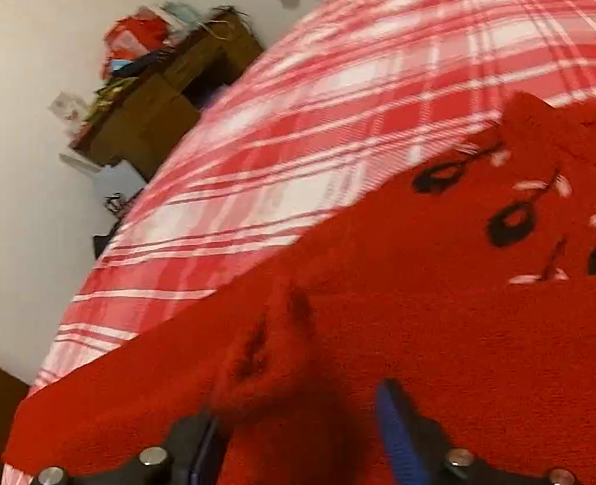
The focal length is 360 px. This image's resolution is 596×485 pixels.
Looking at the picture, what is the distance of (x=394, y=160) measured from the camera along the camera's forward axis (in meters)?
0.213

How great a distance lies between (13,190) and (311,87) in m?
1.781

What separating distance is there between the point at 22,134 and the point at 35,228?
1.722ft

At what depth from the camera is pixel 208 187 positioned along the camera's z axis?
1.116ft

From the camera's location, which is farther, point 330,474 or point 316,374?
point 316,374

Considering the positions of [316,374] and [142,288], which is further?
[142,288]

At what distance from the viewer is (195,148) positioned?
45.6 cm

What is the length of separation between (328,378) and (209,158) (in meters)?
0.323

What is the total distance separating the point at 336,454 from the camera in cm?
10.7

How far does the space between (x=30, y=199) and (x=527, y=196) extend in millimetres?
2000

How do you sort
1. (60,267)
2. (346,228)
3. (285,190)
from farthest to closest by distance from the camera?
1. (60,267)
2. (285,190)
3. (346,228)

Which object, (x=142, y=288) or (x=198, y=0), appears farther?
(x=198, y=0)

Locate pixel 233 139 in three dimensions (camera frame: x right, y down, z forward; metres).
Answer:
(-0.072, -0.116, 0.386)

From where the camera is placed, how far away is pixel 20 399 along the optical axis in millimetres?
1154

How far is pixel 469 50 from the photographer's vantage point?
0.254m

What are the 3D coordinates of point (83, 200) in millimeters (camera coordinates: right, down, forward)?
(-1162, -264, 1699)

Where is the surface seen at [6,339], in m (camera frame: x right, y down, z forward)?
(-1.452, 0.414, 1.290)

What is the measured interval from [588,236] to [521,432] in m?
0.078

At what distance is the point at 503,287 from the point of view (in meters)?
0.116

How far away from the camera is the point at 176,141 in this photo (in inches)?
62.11

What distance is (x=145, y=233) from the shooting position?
36.1 centimetres

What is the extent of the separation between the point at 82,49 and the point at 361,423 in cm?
240.6

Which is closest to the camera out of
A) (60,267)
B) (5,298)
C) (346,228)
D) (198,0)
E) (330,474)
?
(330,474)
